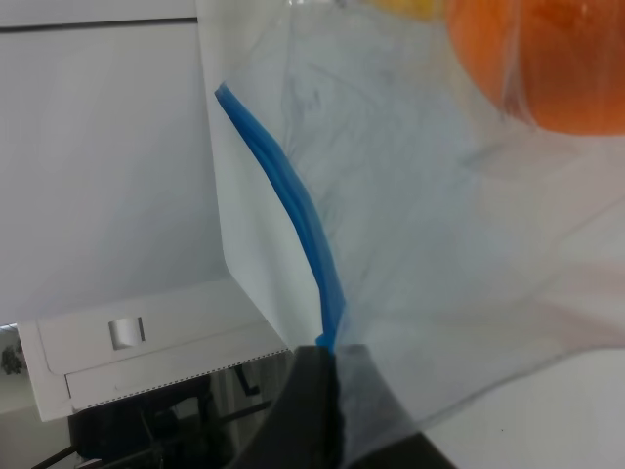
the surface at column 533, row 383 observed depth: 28.4 centimeters.
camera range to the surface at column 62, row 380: 143.5 centimeters.
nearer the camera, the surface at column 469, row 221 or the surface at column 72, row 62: The surface at column 469, row 221.
